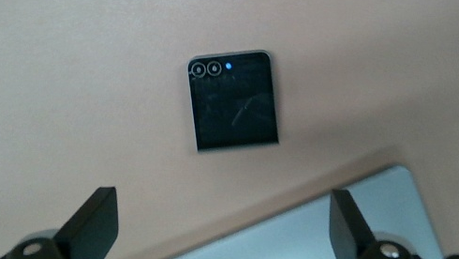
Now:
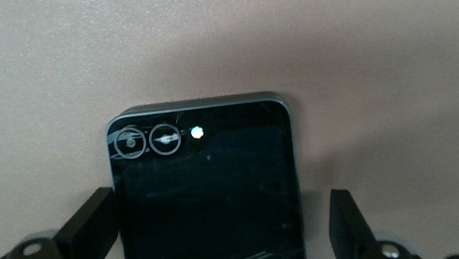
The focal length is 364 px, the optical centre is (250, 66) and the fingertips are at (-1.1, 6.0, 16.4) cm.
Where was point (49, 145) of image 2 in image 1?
[153, 73]
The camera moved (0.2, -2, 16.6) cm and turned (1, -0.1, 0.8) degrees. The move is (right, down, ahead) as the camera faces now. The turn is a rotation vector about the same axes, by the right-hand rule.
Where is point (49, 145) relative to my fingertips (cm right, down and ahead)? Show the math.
Match in image 1: (153, 73)
Lens distortion: small
Corrected for the turn = (153, 73) rotated by (-1, 0.1, -0.8) degrees = (154, 81)
Disparity in x = 154 - 49 = 105 px
Pixels from centre = 154 - 250 = -96 px
Depth = (focal length × move right - pixels from centre × move ahead) / disparity = (364 × 0.2 - (-96) × 16.6) / 105 = (72.8 - (-1593.6)) / 105 = 1666.4 / 105 = 15.9 cm
Right of the camera = (x - centre x) × depth / focal length = (49 - 250) × 15.9 / 364 = -8.8 cm
Down from the camera = (y - centre y) × depth / focal length = (145 - 66) × 15.9 / 364 = 3.5 cm
From the fingertips = (right, down, depth) - fingertips = (-8.8, 3.5, 15.9) - (-1.1, 6.0, 16.4) = (-7.7, -2.5, -0.5) cm
Would the fingertips close on that exact spot? no
